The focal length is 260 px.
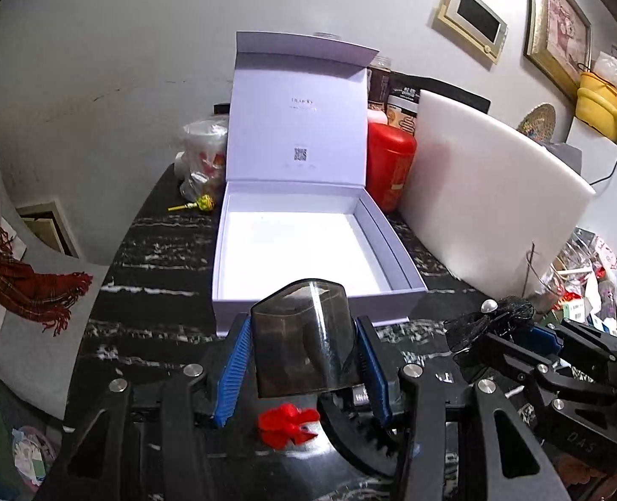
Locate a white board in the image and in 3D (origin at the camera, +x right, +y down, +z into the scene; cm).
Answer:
[488, 195], at (25.9, -8.0, 30.3)

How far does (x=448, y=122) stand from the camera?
1.067 ft

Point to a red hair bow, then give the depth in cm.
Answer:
[286,423], 17.1 cm

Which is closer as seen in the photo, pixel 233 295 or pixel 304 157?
pixel 233 295

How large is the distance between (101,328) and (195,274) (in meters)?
0.14

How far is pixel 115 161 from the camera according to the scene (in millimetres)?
514

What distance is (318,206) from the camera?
43.1 centimetres

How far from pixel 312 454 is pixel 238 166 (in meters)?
0.38

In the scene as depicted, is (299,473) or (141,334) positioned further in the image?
(141,334)

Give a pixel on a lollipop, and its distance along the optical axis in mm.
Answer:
(199, 204), 392 mm

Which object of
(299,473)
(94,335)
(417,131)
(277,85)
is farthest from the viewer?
(417,131)

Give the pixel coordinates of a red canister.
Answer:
[388,169]

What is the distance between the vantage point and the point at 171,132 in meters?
0.51

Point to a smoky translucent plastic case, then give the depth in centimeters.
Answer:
(301, 339), 9.2 centimeters

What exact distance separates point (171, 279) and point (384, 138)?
38.1 centimetres

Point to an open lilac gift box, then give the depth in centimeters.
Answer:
(394, 258), 33.3 centimeters

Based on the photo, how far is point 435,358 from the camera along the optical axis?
26.4 cm

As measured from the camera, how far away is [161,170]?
56.4 centimetres

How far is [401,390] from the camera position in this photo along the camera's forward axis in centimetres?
7.3

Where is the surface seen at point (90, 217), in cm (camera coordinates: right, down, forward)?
(-67.1, -10.4, 59.4)

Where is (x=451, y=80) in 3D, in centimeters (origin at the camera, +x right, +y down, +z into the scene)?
(38.4, -44.9, 50.6)

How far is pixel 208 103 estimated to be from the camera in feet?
1.59

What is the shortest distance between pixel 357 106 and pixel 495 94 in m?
0.56
